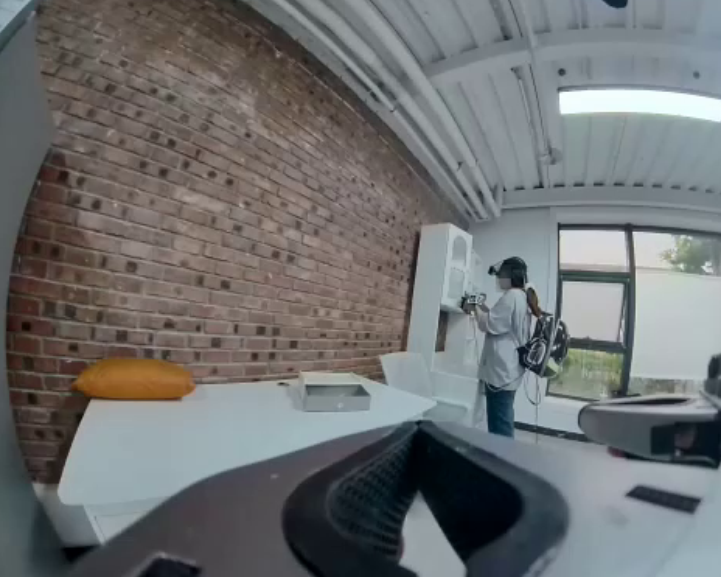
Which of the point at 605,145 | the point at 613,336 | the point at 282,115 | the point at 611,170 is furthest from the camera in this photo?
the point at 613,336

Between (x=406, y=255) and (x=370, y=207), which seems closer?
(x=370, y=207)

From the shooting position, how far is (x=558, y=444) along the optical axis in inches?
61.11

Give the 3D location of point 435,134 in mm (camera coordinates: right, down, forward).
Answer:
(526, -1199, 1584)

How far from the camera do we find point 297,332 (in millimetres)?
1198

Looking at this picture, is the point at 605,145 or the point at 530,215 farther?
the point at 530,215

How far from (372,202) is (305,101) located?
736 mm

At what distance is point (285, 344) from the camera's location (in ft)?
3.76

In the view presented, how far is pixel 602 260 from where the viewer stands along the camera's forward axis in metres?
1.89

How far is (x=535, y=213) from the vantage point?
2.34 metres

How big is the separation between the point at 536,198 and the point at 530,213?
0.686 feet

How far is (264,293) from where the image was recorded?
1.08 m

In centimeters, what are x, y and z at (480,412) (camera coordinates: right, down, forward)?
(84.6, 90.7, 140.7)

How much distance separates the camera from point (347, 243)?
1.43 m

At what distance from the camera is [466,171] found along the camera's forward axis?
2011mm

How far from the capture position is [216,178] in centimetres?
90.2

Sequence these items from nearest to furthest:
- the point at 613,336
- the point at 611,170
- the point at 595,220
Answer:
1. the point at 611,170
2. the point at 613,336
3. the point at 595,220

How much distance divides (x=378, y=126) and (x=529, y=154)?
1612 mm

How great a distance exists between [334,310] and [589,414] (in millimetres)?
1298

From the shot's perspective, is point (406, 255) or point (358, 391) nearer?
point (358, 391)

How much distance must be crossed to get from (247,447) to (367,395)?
0.47 meters

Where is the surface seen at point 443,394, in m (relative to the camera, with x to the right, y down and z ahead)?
(0.566, 0.747, 1.474)

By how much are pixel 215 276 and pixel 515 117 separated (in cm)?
244.6
